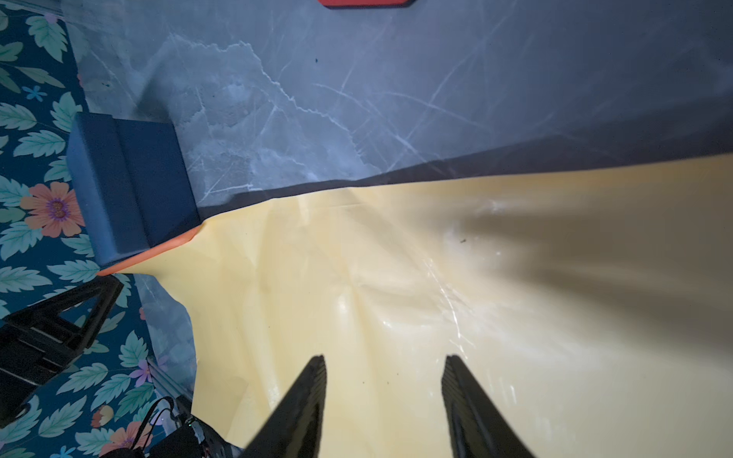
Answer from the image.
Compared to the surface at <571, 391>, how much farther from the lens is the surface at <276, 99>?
Roughly 8.1 cm.

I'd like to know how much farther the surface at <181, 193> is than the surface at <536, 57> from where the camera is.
Roughly 21.4 cm.

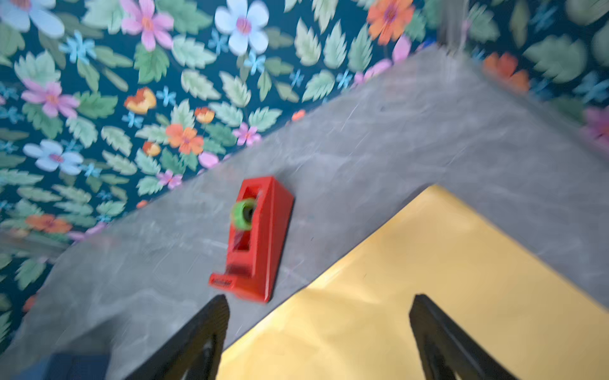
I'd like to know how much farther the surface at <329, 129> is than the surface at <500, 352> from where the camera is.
Roughly 23.4 cm.

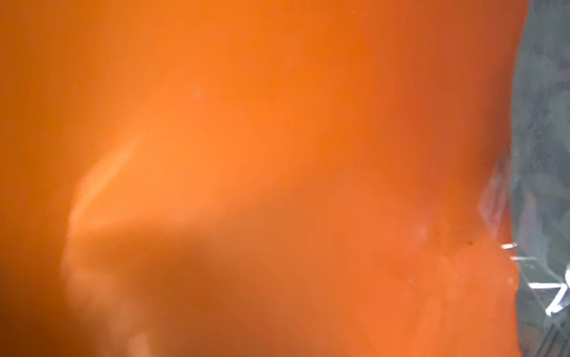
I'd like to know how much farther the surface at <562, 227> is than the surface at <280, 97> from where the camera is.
Roughly 52.7 cm.

